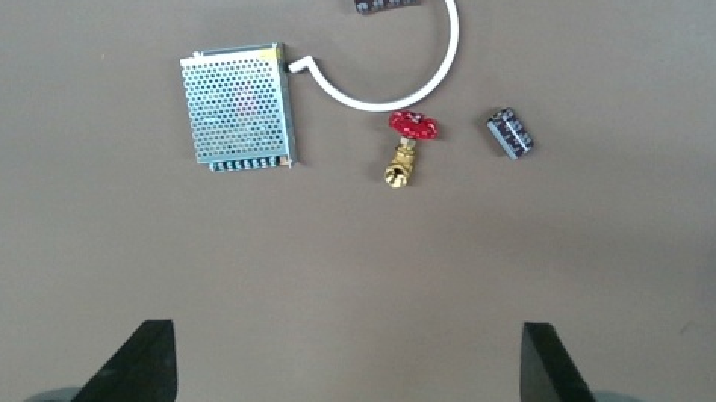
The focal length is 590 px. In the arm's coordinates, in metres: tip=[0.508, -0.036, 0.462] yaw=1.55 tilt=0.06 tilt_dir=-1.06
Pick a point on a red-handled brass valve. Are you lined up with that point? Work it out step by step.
Red-handled brass valve: at (407, 145)
Going straight down, the gripper lands at: (399, 141)
Error right in the image ~ 0.009 m
Error up in the image ~ -0.006 m
Image right, in the arm's axes = (cos(yaw), sin(yaw)) = (cos(1.55), sin(1.55)) = (0.021, 1.000)
Image up, in the arm's axes = (-sin(yaw), cos(yaw)) = (-1.000, 0.021)
Move = error right * image right + error up * image up = 0.009 * (0.021, 1.000) + (-0.006) * (-1.000, 0.021) = (0.006, 0.009) m
Goal = tip + move = (0.508, -0.036) + (0.006, 0.009) = (0.514, -0.027) m
Length of the move = sqrt(0.006**2 + 0.009**2) = 0.011 m
Lined up (within 0.02 m)? 0.011 < 0.02, so yes
